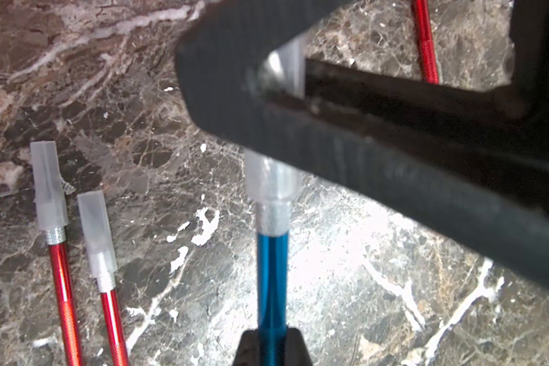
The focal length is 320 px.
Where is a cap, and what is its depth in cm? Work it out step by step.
Position in the image: (93, 209)
Endpoints: (89, 192), (107, 291)
Span in pixels = √((107 - 89)² + (291 - 192)²) = 101 px
Real span ≈ 4.9 cm
Distance = focal length × real span / span in pixels = 320 × 4.9 / 101 = 15.5 cm
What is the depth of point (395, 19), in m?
0.193
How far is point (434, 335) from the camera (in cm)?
21.4
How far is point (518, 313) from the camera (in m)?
0.225
